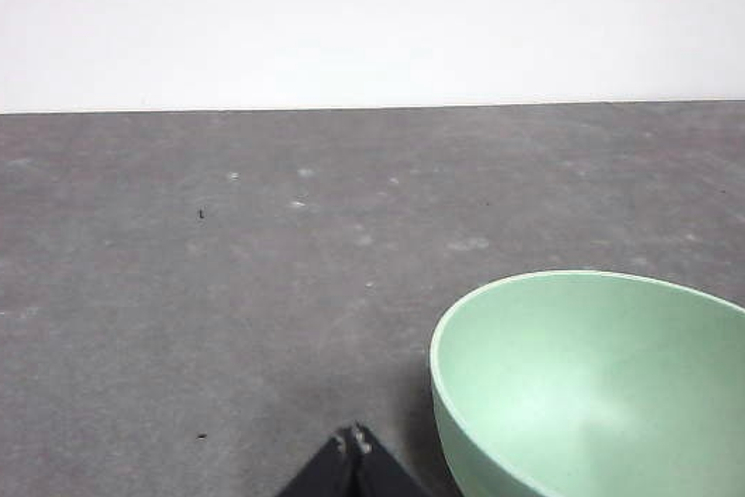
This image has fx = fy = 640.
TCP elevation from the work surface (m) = 0.12
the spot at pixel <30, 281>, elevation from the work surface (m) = 0.00
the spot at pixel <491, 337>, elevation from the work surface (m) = 0.05
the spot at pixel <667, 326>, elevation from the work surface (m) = 0.06
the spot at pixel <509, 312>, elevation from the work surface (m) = 0.06
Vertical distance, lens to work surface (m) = 0.21
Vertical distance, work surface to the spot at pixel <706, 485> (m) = 0.02
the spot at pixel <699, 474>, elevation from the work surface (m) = 0.02
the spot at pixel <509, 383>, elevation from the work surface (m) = 0.03
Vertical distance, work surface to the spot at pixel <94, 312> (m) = 0.00
